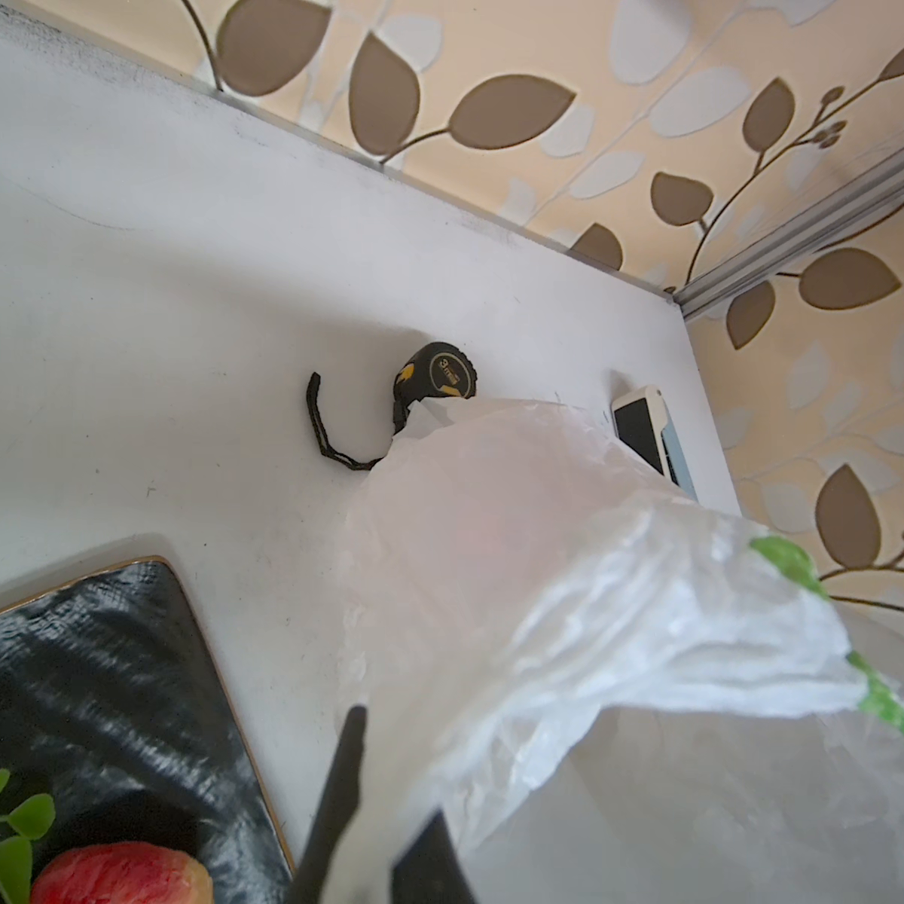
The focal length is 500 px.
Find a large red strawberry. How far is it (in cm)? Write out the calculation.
Pixel: (106, 874)
Edges: (41, 873), (206, 873)
Size in the image = 206 − 41 = 165 px
True size ≈ 6.4 cm
Depth = focal length × true size / size in the image = 500 × 6.4 / 165 = 19.4 cm
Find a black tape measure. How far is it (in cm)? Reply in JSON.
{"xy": [438, 374], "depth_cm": 38.7}
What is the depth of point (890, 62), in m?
0.463
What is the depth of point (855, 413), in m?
0.588
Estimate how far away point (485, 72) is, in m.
0.441
